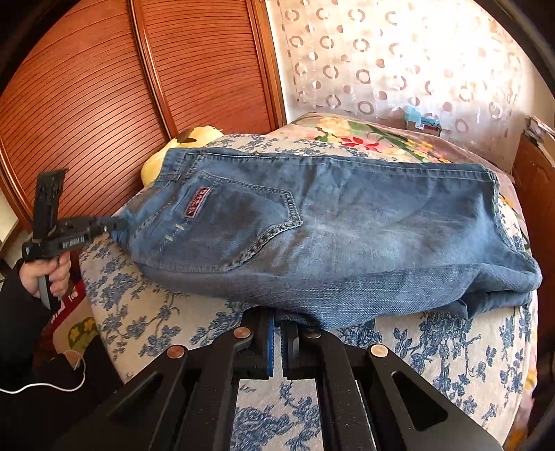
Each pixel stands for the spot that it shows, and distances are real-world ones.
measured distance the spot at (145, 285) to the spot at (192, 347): 10.2 cm
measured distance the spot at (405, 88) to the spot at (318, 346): 196.3 cm
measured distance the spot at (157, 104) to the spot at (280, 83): 163.0 cm
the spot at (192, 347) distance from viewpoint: 16.3 cm
